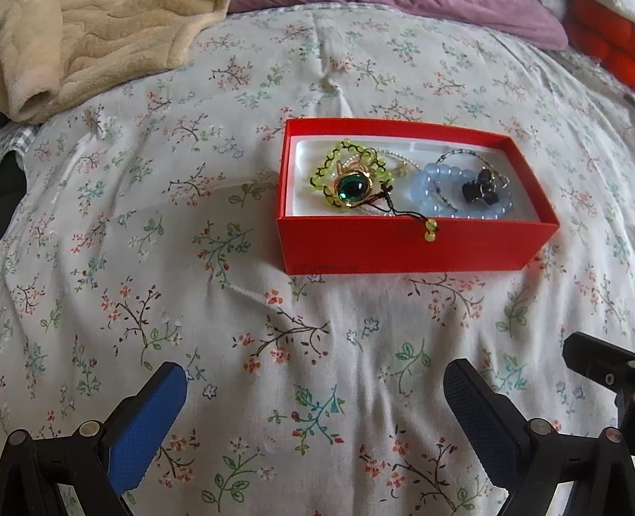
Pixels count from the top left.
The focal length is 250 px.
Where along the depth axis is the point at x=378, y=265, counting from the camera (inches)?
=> 7.3 in
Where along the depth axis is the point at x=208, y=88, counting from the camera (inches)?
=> 13.0 in
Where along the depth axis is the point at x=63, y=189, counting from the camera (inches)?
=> 11.2 in
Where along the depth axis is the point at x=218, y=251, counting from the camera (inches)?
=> 8.0 in
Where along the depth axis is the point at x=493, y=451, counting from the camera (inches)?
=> 2.4 in
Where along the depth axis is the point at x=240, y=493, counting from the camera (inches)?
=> 4.9 in
